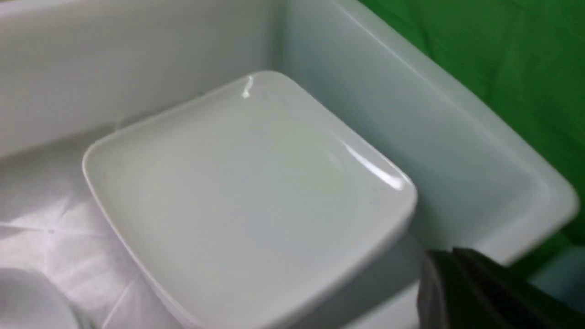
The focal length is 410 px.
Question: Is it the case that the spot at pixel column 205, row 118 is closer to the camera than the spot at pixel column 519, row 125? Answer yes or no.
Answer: No.

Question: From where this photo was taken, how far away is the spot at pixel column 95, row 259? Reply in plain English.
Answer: 381 mm from the camera.

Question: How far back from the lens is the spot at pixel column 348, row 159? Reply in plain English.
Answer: 411 mm.

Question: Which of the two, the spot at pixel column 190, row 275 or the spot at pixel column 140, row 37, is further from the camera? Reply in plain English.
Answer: My answer is the spot at pixel column 140, row 37.

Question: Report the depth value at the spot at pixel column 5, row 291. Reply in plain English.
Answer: I'd say 282 mm.

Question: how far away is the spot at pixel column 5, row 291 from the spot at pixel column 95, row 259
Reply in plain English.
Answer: Looks like 100 mm.

